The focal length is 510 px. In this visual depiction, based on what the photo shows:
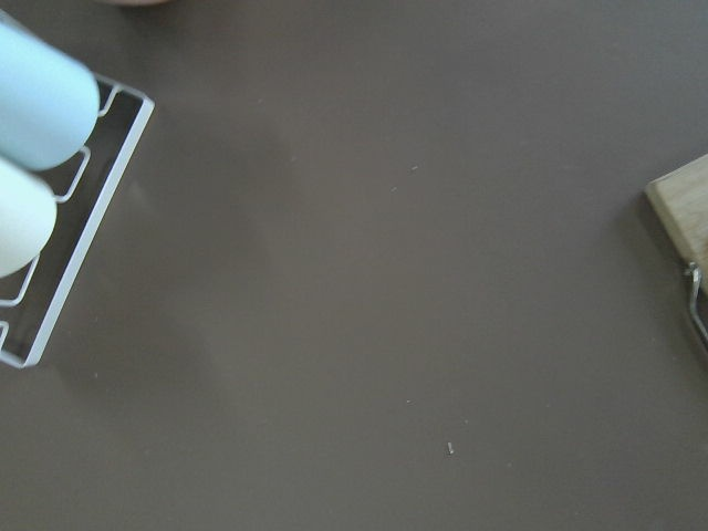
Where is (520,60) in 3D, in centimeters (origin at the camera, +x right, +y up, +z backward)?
(12.4, 15.6, -38.4)

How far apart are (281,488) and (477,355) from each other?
0.556 ft

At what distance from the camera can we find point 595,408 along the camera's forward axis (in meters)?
0.363

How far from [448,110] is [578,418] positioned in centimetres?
24.2

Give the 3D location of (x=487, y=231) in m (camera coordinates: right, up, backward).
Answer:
(0.097, 0.027, -0.376)

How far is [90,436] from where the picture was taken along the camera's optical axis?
37.7cm

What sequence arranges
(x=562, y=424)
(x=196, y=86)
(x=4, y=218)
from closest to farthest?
(x=4, y=218)
(x=562, y=424)
(x=196, y=86)

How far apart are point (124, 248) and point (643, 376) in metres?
0.389

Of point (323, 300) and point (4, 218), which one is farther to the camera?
point (323, 300)

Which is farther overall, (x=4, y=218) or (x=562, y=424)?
(x=562, y=424)

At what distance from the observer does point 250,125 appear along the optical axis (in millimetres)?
389

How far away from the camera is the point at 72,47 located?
15.77 inches

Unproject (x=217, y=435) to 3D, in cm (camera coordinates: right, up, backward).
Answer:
(-9.9, -12.1, -37.3)

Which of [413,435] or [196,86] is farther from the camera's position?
[196,86]

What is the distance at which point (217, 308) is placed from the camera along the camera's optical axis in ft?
1.247

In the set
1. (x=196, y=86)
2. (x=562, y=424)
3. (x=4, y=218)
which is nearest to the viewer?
(x=4, y=218)

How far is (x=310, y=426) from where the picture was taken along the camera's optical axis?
1.217ft

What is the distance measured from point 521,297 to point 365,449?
0.157 m

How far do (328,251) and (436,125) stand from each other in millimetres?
124

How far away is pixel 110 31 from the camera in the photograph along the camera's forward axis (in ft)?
1.314

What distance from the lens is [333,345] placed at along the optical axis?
0.374 metres

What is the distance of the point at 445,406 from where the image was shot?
368 millimetres

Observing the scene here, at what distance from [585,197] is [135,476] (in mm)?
385
